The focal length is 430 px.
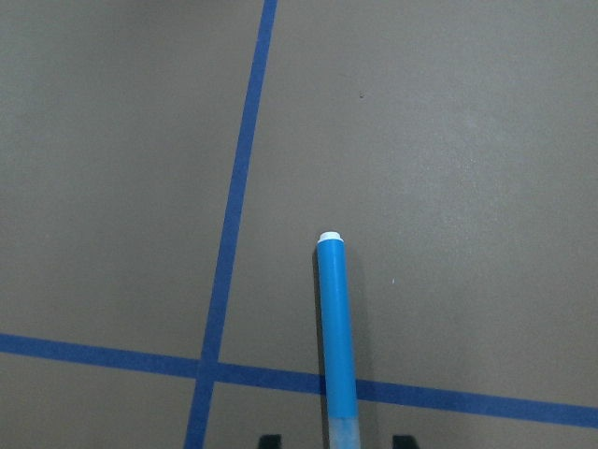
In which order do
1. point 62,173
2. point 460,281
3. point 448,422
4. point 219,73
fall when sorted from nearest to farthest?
point 448,422, point 460,281, point 62,173, point 219,73

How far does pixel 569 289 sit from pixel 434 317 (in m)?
0.078

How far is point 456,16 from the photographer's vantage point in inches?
12.34

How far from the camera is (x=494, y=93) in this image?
289mm

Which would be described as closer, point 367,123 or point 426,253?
point 426,253

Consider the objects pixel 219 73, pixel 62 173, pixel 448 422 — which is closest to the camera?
pixel 448 422

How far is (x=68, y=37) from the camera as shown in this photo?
325 millimetres

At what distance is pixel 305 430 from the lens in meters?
0.221

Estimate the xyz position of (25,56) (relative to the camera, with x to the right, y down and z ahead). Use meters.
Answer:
(-0.204, -0.124, 0.320)

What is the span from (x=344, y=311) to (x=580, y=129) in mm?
195

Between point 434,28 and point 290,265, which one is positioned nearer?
point 290,265

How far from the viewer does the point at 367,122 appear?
28.6cm

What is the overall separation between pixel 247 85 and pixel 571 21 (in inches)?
9.31

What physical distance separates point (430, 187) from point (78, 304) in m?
0.221

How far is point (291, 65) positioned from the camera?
305 millimetres

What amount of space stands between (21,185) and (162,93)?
0.363 ft

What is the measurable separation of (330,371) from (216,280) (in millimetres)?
83

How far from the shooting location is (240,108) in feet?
0.965

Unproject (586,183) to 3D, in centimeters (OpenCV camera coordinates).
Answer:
(17.5, -2.4, 26.2)

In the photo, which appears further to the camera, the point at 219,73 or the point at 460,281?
the point at 219,73

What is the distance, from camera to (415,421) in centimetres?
22.1

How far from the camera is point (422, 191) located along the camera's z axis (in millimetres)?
266

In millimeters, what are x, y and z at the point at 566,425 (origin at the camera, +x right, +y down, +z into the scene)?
(135, 102, 217)
